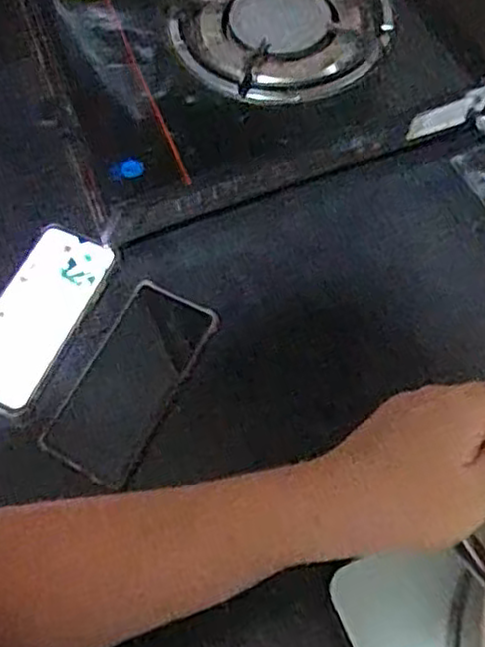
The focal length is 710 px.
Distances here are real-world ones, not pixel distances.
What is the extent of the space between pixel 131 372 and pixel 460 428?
12.06 inches

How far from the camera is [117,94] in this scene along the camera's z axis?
81.8 centimetres

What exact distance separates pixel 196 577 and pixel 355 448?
96 mm

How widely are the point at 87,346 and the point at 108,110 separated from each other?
38.6cm

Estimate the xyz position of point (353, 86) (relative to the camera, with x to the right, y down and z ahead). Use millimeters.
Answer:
(96, -205, 599)

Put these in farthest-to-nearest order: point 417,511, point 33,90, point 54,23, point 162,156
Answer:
point 33,90 → point 54,23 → point 162,156 → point 417,511

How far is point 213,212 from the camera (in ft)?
2.068

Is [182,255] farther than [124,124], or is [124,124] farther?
[124,124]

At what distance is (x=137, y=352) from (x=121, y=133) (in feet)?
1.426

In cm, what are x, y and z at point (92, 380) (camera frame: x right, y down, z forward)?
(-12.3, 4.5, 58.4)

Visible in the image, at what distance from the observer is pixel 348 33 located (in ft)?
2.028

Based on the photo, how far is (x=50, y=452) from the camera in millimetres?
566

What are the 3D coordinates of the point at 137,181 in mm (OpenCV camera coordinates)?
(-87, -117, 573)

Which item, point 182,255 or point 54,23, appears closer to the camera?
point 182,255

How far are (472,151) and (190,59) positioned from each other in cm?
27.5

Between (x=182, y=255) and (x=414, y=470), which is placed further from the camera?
(x=182, y=255)

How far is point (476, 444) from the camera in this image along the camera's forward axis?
1.138ft

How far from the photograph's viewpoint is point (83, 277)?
61.8cm

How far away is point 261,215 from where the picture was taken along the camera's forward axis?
639 mm

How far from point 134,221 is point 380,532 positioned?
0.357m

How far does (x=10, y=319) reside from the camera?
1.985 ft

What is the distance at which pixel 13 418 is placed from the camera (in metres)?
0.569

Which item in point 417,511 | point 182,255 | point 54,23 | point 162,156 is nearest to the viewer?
point 417,511
